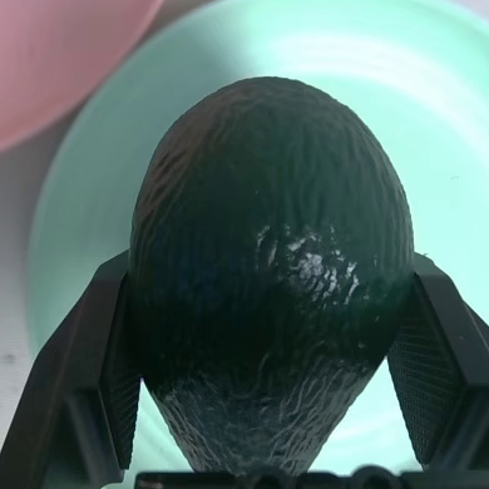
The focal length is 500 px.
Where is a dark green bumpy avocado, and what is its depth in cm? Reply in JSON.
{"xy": [271, 267], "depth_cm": 8.1}
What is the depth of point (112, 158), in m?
0.157
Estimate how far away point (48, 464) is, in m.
0.069
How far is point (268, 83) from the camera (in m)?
0.096
